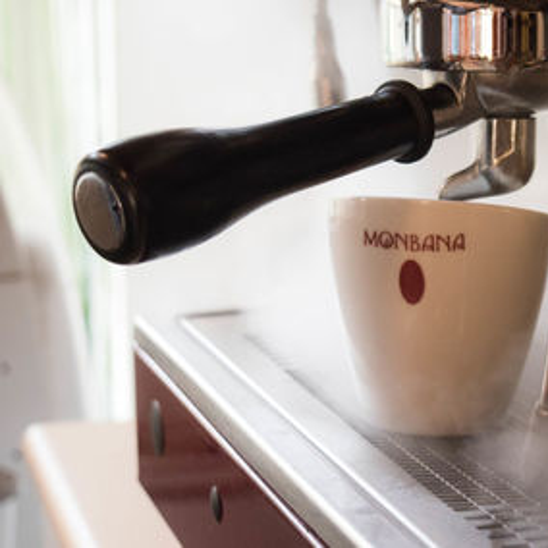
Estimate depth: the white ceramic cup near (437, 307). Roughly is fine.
It's roughly 67cm from the lens.
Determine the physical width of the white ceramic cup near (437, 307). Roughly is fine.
It measures about 9cm.
